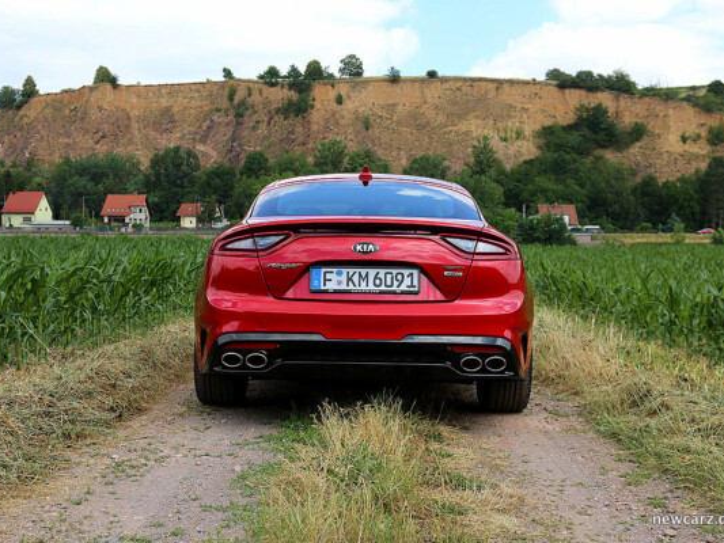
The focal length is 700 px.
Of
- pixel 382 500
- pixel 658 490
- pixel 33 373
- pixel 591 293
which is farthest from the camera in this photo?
pixel 591 293

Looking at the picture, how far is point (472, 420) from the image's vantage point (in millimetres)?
4696

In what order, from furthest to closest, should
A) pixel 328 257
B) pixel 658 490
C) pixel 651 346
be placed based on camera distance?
pixel 651 346 > pixel 328 257 > pixel 658 490

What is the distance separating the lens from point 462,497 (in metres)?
2.94

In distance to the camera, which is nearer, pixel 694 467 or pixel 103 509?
pixel 103 509

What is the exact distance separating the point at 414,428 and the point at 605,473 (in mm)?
1023

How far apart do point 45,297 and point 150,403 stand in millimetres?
1487

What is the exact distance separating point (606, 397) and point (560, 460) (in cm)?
146

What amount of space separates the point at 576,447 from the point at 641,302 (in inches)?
164

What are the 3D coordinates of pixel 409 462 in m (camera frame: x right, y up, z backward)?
(0.22, -0.89, -3.25)

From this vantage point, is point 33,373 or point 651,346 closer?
point 33,373

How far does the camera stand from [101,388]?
4.77 m

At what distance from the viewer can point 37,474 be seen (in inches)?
129

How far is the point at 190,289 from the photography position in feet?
32.1

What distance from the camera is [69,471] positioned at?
11.1 feet

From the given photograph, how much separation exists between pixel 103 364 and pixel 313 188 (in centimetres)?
201

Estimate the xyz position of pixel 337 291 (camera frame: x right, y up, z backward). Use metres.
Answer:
(-0.14, -0.11, -3.98)

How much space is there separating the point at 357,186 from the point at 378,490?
106 inches

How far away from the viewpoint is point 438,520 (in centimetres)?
256

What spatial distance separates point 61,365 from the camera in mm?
5081

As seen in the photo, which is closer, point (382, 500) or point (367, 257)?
point (382, 500)

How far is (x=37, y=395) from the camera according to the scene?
13.6 feet

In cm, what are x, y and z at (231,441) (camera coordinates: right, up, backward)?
(-74, -97, -395)
